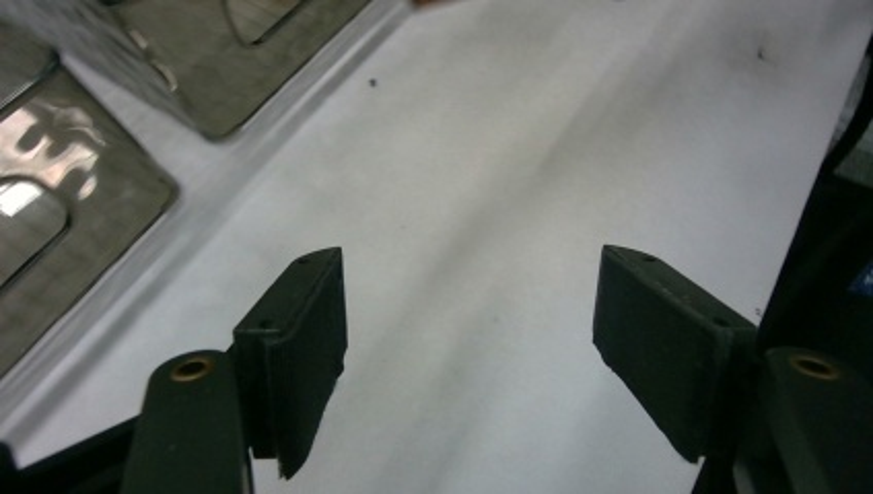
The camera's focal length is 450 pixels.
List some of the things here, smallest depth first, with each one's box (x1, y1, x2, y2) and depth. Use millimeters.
gray metal tray: [0, 25, 175, 375], 155 mm
gray metal tray: [0, 0, 373, 138], 182 mm

